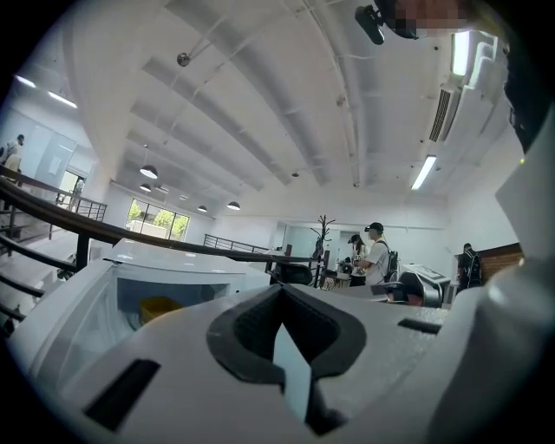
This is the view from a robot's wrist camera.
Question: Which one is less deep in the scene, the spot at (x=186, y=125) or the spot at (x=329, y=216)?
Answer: Comparing the spot at (x=186, y=125) and the spot at (x=329, y=216), the smaller distance from the camera belongs to the spot at (x=186, y=125).

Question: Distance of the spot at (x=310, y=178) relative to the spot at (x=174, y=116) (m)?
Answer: Taking depth into account, the spot at (x=174, y=116) and the spot at (x=310, y=178) are 4.76 m apart.

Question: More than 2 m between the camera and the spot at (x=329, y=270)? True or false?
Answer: true

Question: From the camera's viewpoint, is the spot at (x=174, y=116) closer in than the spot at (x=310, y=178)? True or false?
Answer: true

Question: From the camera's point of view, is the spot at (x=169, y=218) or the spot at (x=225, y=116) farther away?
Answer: Of the spot at (x=225, y=116) and the spot at (x=169, y=218), the one with the larger depth is the spot at (x=169, y=218).

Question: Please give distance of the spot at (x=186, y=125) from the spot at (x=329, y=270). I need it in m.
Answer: The estimated distance from the spot at (x=329, y=270) to the spot at (x=186, y=125) is 5.27 m.

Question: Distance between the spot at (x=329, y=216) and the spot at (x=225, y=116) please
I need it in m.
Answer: The actual distance between the spot at (x=329, y=216) and the spot at (x=225, y=116) is close to 4.26 m.

